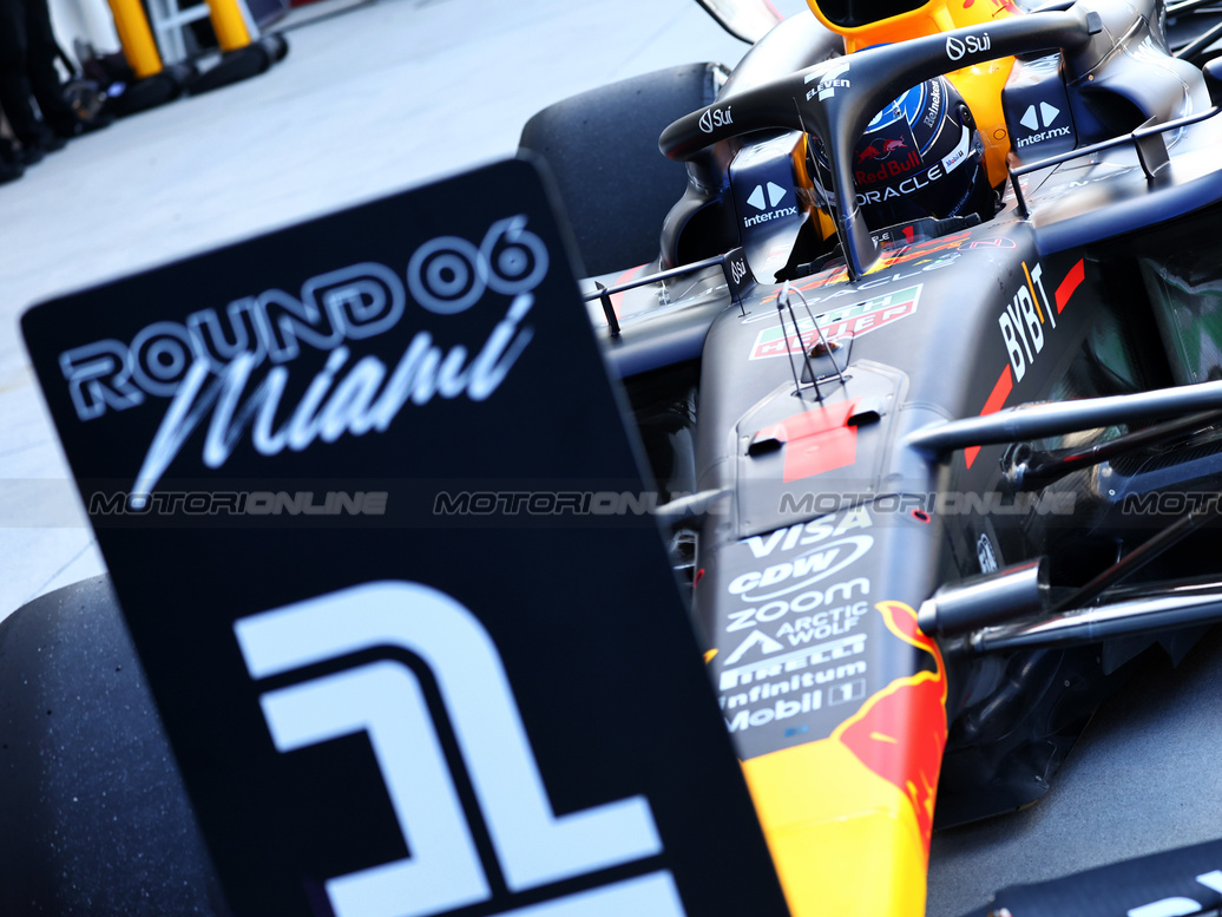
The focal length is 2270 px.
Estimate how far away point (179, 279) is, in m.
1.970
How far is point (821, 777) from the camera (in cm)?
248.7
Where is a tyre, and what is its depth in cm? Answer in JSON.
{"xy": [618, 161], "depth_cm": 438.4}
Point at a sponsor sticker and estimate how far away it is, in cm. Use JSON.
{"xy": [841, 322], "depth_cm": 311.4}
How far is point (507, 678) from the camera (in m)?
2.000
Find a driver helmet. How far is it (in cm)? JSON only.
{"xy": [918, 161], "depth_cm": 351.0}
